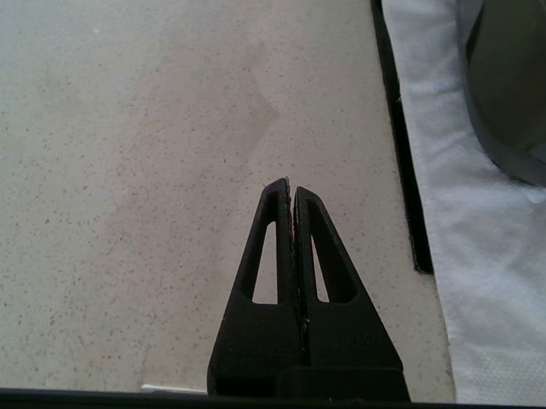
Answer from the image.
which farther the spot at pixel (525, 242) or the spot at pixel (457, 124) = spot at pixel (457, 124)
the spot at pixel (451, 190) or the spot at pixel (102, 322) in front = spot at pixel (102, 322)
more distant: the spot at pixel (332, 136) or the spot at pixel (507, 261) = spot at pixel (332, 136)
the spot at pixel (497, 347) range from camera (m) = 0.281
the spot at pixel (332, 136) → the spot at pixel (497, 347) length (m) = 0.230
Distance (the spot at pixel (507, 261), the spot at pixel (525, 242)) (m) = 0.027
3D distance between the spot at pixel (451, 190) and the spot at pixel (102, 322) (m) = 0.318
